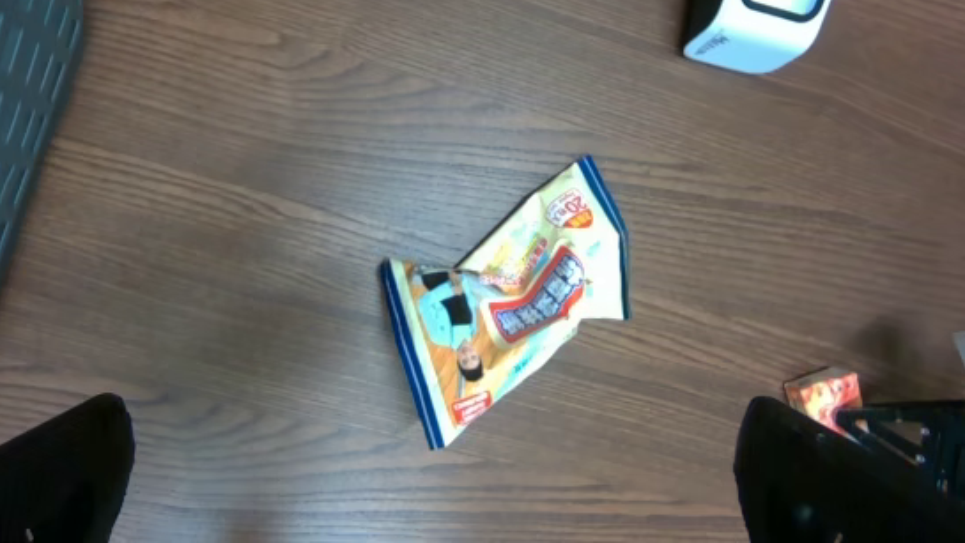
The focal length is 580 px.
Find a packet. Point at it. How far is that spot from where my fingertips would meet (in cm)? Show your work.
Where the fingertips would meet: at (420, 429), depth ≈ 9.5 cm
Packet: at (487, 313), depth ≈ 41.6 cm
Ahead = object depth - fingertip depth = 41.6 - 9.5 = 32.1 cm
Right of the fingertips ≈ 4.6 cm
Down from the fingertips ≈ 2.9 cm
Straight-line distance = √(ahead² + right² + down²) = √(32.1² + 4.6² + 2.9²) = 32.6 cm
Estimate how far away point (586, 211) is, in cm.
44.8
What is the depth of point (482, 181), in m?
0.47
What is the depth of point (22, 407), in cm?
40.5
